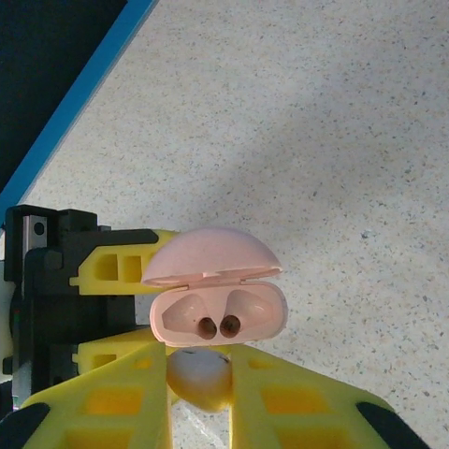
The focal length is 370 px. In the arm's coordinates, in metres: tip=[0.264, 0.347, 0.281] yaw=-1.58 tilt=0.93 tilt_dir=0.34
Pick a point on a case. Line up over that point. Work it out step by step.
Case: at (217, 312)
Where the gripper would land: (200, 364)
Gap right in the picture ≈ -0.007 m (as if seen from straight overhead; perspective puts the point's pixel right of the landing spot)
Gap up in the picture ≈ 0.018 m
Picture right, in the arm's axes = (cos(yaw), sin(yaw)) = (cos(-1.58), sin(-1.58)) = (-0.009, -1.000)
Picture up, in the arm's axes = (-sin(yaw), cos(yaw)) = (1.000, -0.009)
Move = gap right × picture right + gap up × picture up = -0.007 × (-0.009, -1.000) + 0.018 × (1.000, -0.009) = (0.018, 0.007) m
New position = tip + move = (0.264, 0.347) + (0.018, 0.007) = (0.282, 0.354) m
Length of the move = √(0.018² + 0.007²) = 0.019 m
Lined up before moving (within 0.02 m)? 0.019 < 0.02, so yes
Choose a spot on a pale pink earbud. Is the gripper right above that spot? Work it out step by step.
Pale pink earbud: at (198, 383)
Where the gripper would land: (200, 364)
Gap right in the picture ≈ 0.004 m
Gap up in the picture ≈ -0.005 m
Picture right, in the arm's axes = (cos(yaw), sin(yaw)) = (cos(-1.58), sin(-1.58)) = (-0.009, -1.000)
Picture up, in the arm's axes = (-sin(yaw), cos(yaw)) = (1.000, -0.009)
Move = gap right × picture right + gap up × picture up = 0.004 × (-0.009, -1.000) + (-0.005) × (1.000, -0.009) = (-0.005, -0.004) m
New position = tip + move = (0.264, 0.347) + (-0.005, -0.004) = (0.259, 0.343) m
Length of the move = √((-0.005)² + (-0.004)²) = 0.006 m
Lined up (within 0.02 m)? 0.006 < 0.02, so yes
